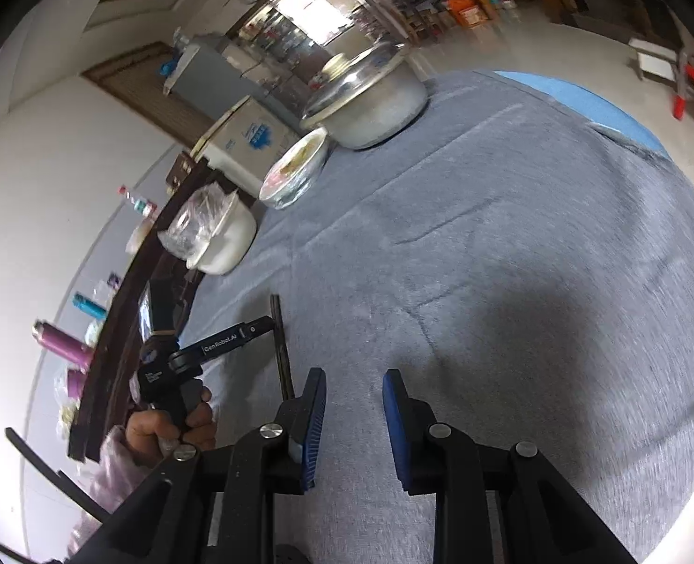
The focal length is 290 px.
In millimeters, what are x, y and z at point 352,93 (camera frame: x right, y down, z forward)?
(7, -252, 325)

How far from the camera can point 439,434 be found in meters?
0.07

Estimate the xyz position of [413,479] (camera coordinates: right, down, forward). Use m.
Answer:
(0.019, 0.056, 0.066)

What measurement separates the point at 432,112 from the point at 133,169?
2.23m

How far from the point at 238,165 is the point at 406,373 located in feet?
5.88

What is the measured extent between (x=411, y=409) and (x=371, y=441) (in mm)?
116

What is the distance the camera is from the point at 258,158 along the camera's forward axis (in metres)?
1.83

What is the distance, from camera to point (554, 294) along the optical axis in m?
0.15

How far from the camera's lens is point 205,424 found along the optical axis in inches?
9.38

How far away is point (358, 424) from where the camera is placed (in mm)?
200

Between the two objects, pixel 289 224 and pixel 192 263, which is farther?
pixel 192 263

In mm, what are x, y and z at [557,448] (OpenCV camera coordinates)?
(114, 87, 104)

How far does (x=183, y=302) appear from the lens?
2.193 ft

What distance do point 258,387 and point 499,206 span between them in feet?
1.02

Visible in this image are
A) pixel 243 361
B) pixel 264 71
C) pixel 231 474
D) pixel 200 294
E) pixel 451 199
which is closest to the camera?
pixel 231 474

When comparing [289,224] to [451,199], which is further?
[289,224]

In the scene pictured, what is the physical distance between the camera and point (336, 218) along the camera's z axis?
37.4 centimetres

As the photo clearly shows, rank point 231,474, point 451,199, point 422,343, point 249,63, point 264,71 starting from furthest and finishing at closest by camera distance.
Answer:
point 264,71 → point 249,63 → point 451,199 → point 422,343 → point 231,474

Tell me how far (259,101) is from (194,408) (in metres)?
2.93

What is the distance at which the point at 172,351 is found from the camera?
0.758 feet

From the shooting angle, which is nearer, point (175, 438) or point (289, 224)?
point (175, 438)

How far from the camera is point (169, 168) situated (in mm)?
1915

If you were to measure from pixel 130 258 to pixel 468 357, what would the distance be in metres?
1.92
